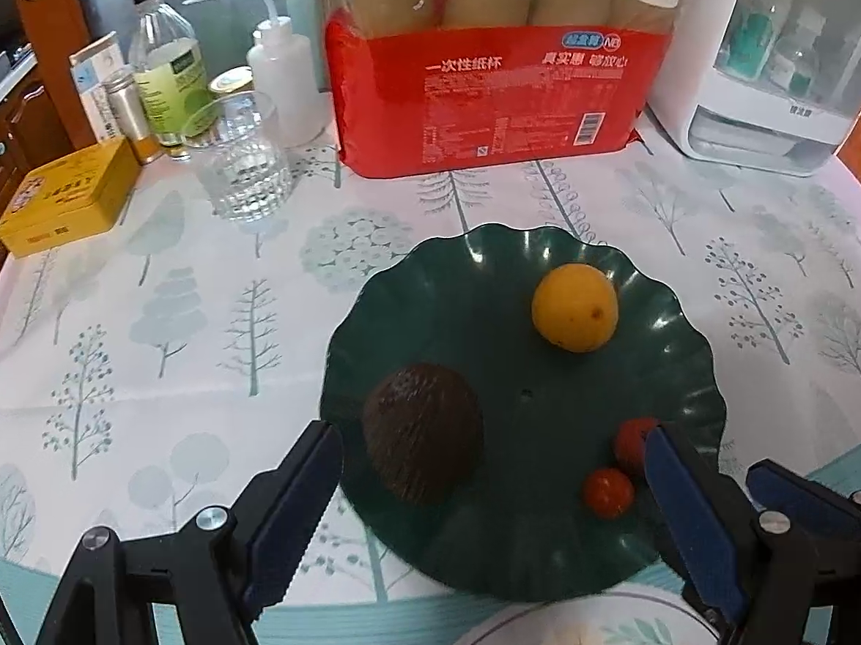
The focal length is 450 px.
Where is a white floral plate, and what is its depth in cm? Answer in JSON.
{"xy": [635, 638], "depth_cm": 19.5}
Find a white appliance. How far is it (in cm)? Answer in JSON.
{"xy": [774, 62], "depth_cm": 34.7}
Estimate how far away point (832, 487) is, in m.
0.25
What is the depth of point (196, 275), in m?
0.30
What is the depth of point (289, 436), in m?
0.25
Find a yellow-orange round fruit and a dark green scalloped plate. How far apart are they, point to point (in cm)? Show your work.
Yellow-orange round fruit: at (574, 304), depth: about 26.0 cm
Dark green scalloped plate: at (517, 535), depth: about 22.2 cm
Difference in the image plane: about 13.0 cm
Depth difference = 26.0 - 22.2 = 3.8 cm
Total distance = sqrt(difference in the image plane^2 + depth difference^2) = sqrt(13.0^2 + 3.8^2) = 13.5 cm
